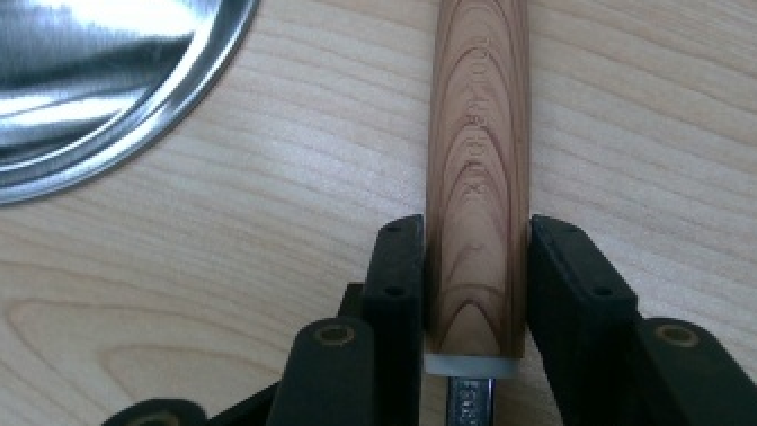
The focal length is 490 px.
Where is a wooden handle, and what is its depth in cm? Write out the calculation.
Pixel: (478, 158)
Endpoints: (429, 156), (528, 156)
Size in pixels = 528 - 429 = 99 px
Actual size: about 2.0 cm
Distance from the camera = focal length * actual size / size in pixels = 490 * 2.0 / 99 = 9.9 cm
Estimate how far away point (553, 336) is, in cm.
8.4
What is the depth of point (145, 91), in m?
0.13
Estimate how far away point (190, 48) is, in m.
0.13
